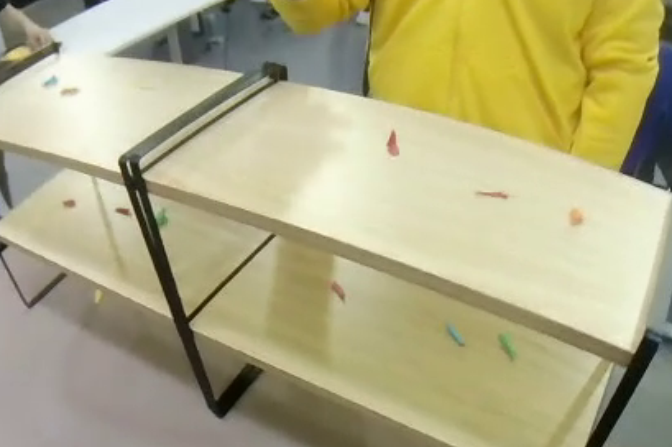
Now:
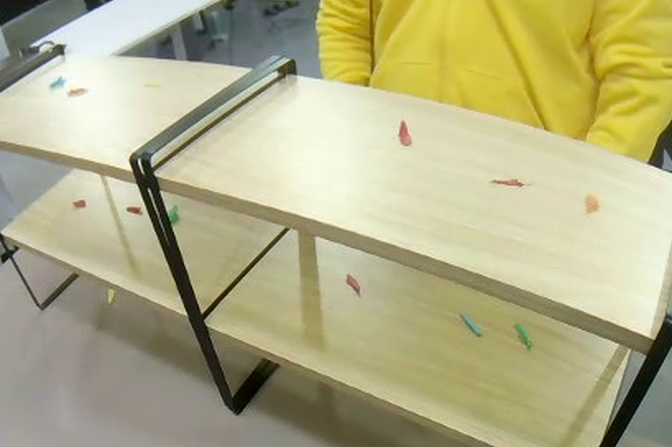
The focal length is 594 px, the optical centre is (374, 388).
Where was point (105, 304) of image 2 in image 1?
[92, 305]
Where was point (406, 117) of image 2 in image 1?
[395, 127]
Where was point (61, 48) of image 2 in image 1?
[56, 46]
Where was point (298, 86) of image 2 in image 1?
[288, 92]
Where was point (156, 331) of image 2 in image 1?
[142, 332]
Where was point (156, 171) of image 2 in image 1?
[145, 174]
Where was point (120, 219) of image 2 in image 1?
[109, 220]
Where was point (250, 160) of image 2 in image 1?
[239, 165]
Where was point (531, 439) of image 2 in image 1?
out of view
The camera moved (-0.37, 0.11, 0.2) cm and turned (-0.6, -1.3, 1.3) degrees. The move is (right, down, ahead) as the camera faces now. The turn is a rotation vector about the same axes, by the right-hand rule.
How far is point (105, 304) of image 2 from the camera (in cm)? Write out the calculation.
Match in image 1: (92, 305)
Lens distortion: too large to triangulate
Depth by eye ≈ 83.2 cm
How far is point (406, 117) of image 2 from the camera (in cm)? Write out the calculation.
Match in image 1: (395, 127)
Lens distortion: too large to triangulate
Depth by eye ≈ 47.0 cm
